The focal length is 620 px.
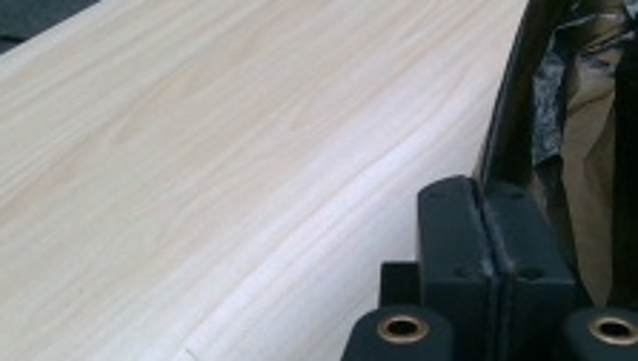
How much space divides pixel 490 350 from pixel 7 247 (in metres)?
0.31

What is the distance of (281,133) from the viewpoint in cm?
36.5

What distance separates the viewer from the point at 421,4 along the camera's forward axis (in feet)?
1.39

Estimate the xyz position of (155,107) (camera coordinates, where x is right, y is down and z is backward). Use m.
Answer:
(-0.094, -0.043, -0.386)

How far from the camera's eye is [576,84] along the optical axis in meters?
0.15

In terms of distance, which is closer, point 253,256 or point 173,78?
point 253,256

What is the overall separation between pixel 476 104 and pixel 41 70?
0.27m

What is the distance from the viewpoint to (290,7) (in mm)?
434

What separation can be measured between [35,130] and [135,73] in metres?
0.07

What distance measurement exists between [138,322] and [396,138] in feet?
0.54

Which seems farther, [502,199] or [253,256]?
[253,256]

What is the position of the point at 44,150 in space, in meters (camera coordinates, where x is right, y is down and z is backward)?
(-0.150, -0.017, -0.373)

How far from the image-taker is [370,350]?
0.07 meters

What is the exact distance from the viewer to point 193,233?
0.33 metres

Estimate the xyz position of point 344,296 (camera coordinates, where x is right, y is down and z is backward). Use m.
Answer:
(0.013, 0.055, -0.298)

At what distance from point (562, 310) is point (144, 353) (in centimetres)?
24.7

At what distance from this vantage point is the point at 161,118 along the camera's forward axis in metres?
0.38

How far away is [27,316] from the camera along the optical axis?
310 mm

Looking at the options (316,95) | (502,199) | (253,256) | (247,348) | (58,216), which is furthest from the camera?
(316,95)

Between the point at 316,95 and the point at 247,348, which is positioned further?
the point at 316,95

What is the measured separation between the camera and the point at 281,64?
1.314 ft

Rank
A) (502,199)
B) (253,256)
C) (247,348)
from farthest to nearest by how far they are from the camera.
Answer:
(253,256)
(247,348)
(502,199)

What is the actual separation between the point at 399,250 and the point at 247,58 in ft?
0.56
